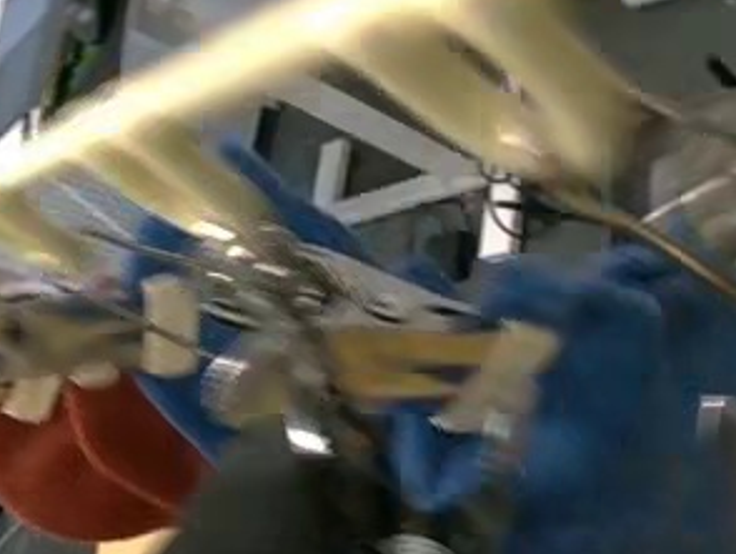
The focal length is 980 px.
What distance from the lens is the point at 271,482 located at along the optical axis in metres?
0.085

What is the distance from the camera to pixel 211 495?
85mm

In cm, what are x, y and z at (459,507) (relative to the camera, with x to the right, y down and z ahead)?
(1.0, 2.4, 10.0)

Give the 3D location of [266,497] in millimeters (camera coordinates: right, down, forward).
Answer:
(-8, 19, 83)

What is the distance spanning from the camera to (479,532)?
0.101 m

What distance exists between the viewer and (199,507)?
8.5 cm

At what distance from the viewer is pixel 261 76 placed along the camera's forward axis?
0.089 m

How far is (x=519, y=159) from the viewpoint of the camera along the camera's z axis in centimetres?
8.8

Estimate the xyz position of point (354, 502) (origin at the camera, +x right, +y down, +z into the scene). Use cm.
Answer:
(-0.1, 2.2, 9.7)

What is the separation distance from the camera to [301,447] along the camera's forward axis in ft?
0.289

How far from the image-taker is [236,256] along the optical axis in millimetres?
103

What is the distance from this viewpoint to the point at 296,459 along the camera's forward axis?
0.086 m
